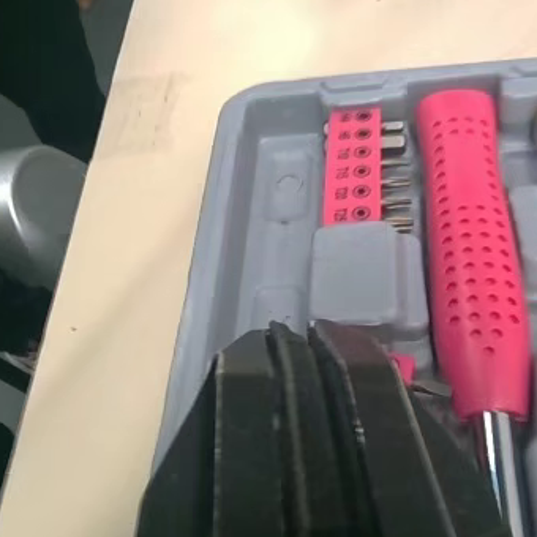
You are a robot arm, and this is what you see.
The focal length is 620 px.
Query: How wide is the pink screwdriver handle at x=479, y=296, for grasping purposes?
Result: 2.0 cm
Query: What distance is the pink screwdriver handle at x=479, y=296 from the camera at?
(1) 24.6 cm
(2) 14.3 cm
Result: 2
